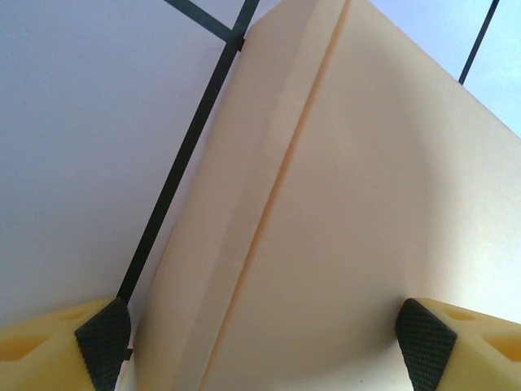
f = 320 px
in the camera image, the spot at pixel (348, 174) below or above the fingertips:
above
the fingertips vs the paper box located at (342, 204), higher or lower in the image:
lower
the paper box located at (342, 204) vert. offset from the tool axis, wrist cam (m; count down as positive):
-0.038
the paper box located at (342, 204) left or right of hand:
right
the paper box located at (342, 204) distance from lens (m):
0.074
